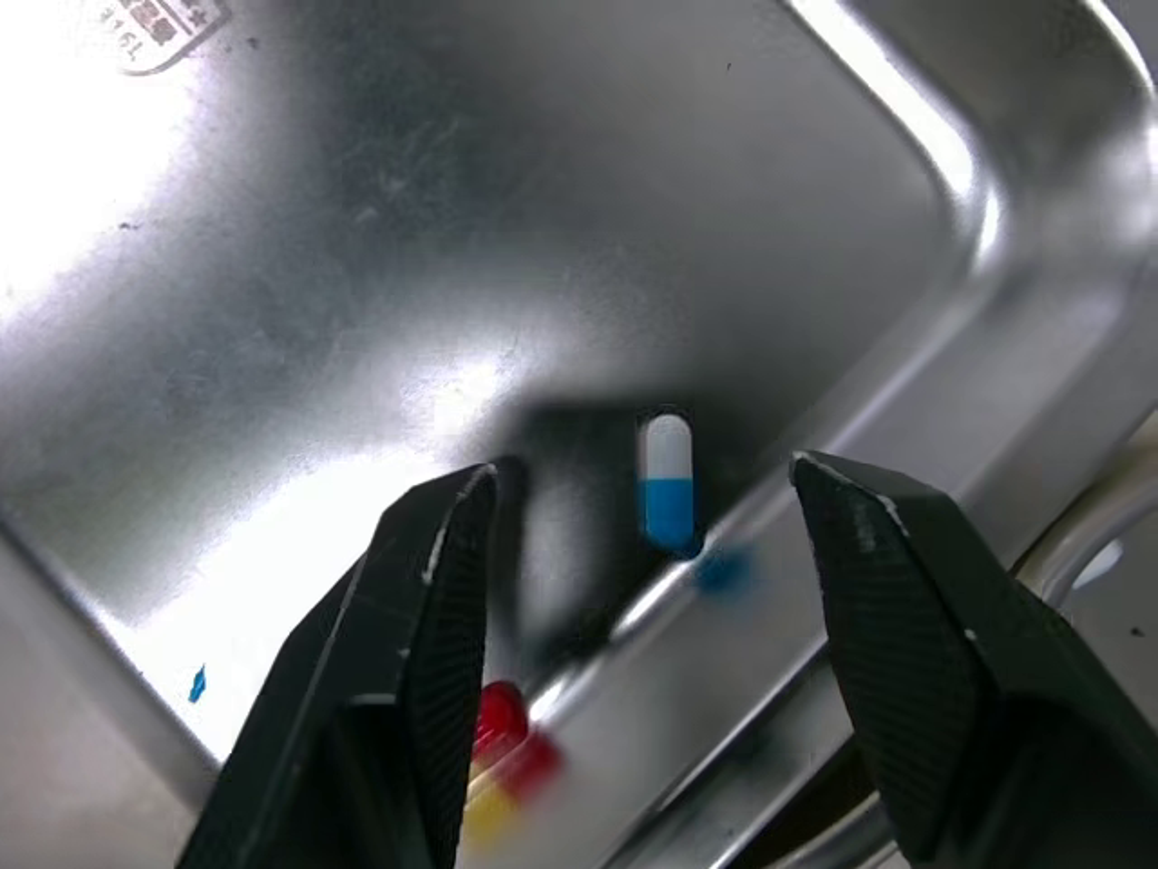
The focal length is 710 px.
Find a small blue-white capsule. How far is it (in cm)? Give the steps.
Pixel: (664, 435)
Edge pixels: (663, 415), (670, 550)
Size in the image = √((670 - 663)² + (550 - 415)²) = 135 px
Actual size ≈ 2.1 cm
Distance = focal length × actual size / size in the image = 710 × 2.1 / 135 = 11.0 cm
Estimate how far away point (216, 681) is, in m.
0.107
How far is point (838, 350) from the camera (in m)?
0.118
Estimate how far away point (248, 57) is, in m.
0.115
